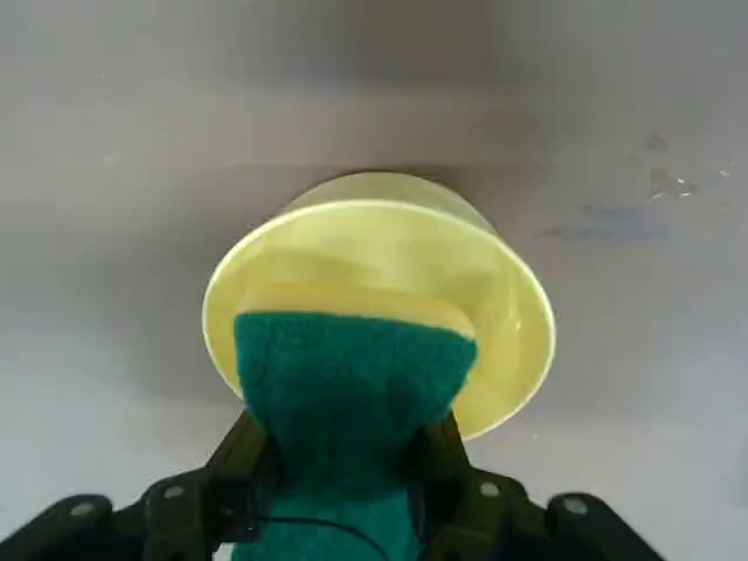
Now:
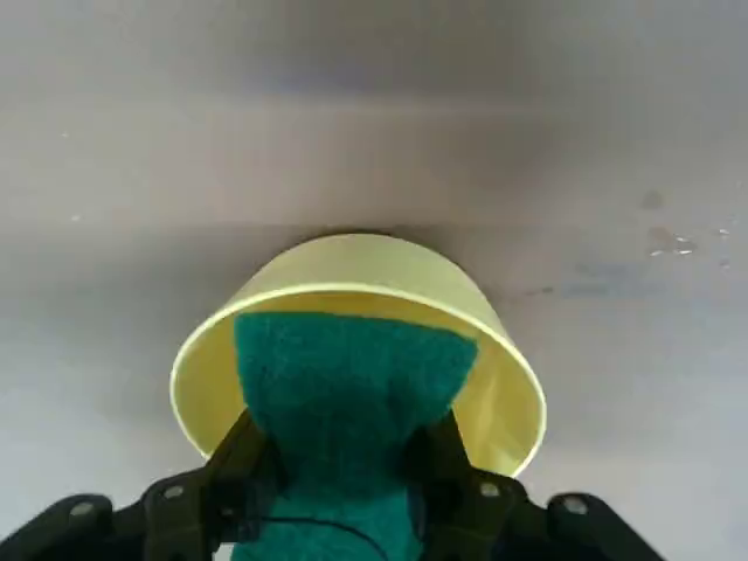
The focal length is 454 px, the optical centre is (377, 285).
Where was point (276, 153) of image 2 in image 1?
[296, 93]
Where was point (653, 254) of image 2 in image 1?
[655, 196]
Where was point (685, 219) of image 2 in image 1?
[686, 160]
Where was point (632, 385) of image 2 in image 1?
[634, 334]
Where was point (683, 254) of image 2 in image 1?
[683, 196]
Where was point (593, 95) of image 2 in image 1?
[598, 32]
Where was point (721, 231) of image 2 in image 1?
[721, 173]
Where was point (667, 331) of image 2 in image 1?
[668, 277]
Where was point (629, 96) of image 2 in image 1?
[633, 33]
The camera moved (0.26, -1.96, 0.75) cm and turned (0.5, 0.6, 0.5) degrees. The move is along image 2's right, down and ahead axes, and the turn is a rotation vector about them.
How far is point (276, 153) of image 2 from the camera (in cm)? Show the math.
Match in image 1: (296, 93)
Lens distortion: small
With the camera's turn undone = (296, 93) rotated by (-0.5, -0.6, -0.5) degrees = (290, 98)
Disparity in y = 98 - 153 = -55 px
Pixels from centre = 98 - 285 = -187 px
Depth = (focal length · move down - pixels from centre · move ahead) / disparity = (454 · (-1.96) - (-187) · 0.75) / (-55) = (-889.84 - (-140.25)) / (-55) = -749.59 / (-55) = 13.6 cm
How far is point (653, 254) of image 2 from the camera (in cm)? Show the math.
Match in image 1: (655, 196)
Lens distortion: small
With the camera's turn undone = (655, 196) rotated by (-0.5, -0.6, -0.5) degrees = (647, 198)
Disparity in y = 198 - 254 = -56 px
Pixels from centre = 198 - 285 = -87 px
Depth = (focal length · move down - pixels from centre · move ahead) / disparity = (454 · (-1.96) - (-87) · 0.75) / (-56) = (-889.84 - (-65.25)) / (-56) = -824.59 / (-56) = 14.7 cm
